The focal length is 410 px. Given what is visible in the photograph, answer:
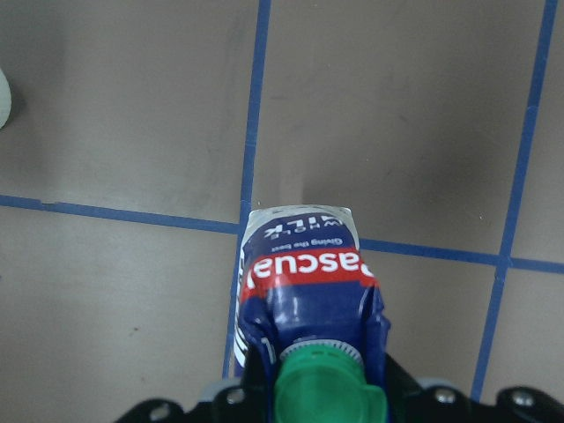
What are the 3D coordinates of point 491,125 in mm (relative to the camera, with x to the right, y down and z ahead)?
(179, -74, 354)

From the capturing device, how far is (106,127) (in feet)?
1.208

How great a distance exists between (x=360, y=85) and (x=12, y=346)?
1.371ft

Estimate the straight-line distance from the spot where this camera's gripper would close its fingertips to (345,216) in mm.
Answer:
113

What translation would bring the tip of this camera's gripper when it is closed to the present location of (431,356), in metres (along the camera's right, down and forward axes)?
(0.127, 0.079, 0.226)

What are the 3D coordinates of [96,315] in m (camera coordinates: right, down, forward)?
(-0.181, 0.101, 0.395)

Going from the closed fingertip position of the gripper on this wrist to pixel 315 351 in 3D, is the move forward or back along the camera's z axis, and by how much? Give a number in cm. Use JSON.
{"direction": "back", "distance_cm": 3.3}

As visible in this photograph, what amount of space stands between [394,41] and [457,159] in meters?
0.115

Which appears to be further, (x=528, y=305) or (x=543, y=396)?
(x=528, y=305)

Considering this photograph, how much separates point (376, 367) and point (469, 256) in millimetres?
281

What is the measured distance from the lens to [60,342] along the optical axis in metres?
0.401

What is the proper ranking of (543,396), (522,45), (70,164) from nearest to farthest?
(543,396)
(522,45)
(70,164)

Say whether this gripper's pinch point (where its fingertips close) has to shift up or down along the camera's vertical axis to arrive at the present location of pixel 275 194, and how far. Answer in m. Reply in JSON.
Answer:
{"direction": "up", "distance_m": 0.073}

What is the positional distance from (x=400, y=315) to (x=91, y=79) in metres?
0.352

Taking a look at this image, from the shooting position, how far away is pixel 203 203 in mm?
374

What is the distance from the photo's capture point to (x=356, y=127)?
359 mm

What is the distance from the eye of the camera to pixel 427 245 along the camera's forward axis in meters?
0.371

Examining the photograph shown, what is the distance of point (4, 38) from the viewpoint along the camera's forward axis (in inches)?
14.18

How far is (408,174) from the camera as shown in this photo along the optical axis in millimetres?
363

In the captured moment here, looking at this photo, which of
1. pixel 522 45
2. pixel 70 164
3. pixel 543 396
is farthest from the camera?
pixel 70 164

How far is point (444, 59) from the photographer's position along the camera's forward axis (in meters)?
0.347

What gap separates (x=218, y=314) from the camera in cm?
39.0

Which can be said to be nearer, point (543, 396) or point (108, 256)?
point (543, 396)

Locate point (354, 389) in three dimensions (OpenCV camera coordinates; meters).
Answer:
(0.020, 0.050, 0.117)

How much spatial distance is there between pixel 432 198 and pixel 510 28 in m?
0.155

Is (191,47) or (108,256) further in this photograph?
(108,256)

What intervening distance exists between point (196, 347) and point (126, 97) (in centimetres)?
24.1
